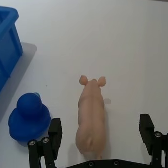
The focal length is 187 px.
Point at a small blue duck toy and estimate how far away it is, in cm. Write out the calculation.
Position in the image: (29, 116)
Edges: (18, 141), (41, 99)
Size in the image = sqrt((41 - 18)^2 + (141 - 99)^2) = 48 px
True size ≈ 4.9 cm
Distance from the camera = focal length * true size / size in the image = 187 * 4.9 / 48 = 19.1 cm
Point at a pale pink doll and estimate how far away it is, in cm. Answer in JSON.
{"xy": [92, 117], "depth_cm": 18.6}
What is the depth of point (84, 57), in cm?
30.6
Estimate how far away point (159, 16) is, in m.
0.402
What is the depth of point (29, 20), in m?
0.369
